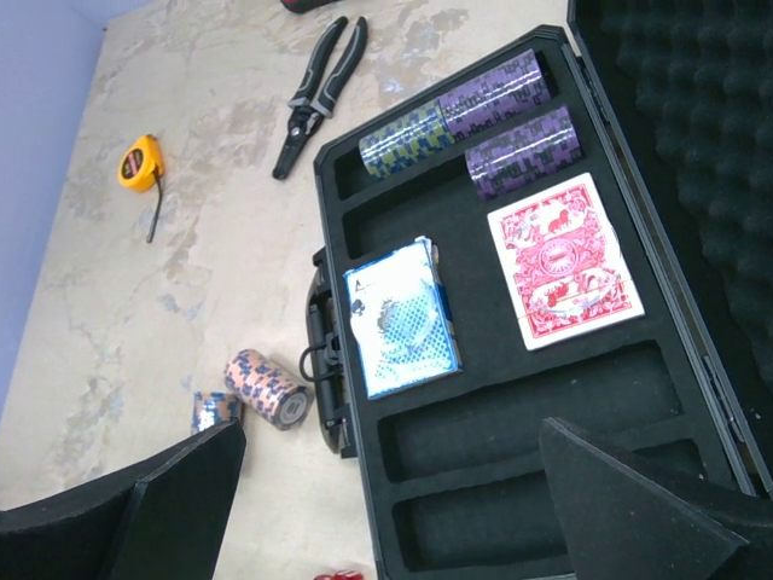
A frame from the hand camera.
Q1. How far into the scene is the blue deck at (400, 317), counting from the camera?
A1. 13.2 inches

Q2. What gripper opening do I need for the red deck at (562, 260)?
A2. 2.6 inches

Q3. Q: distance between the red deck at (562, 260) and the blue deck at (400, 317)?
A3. 4.1 inches

